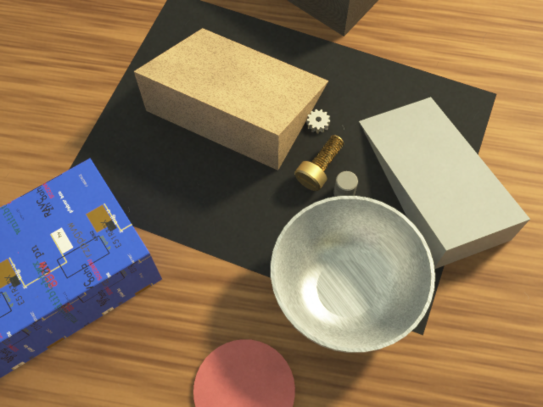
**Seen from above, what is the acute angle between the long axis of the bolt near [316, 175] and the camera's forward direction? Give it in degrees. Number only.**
35

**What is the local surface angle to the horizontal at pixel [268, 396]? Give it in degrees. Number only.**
0

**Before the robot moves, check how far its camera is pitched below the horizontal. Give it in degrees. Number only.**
66

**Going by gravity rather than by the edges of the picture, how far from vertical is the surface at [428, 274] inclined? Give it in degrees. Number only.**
13

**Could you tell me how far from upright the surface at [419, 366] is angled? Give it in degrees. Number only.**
90

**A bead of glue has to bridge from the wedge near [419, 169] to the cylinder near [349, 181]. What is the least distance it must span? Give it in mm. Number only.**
37

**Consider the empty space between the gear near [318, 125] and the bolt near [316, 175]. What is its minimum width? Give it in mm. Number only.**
16

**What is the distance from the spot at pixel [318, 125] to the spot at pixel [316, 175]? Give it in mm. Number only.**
71

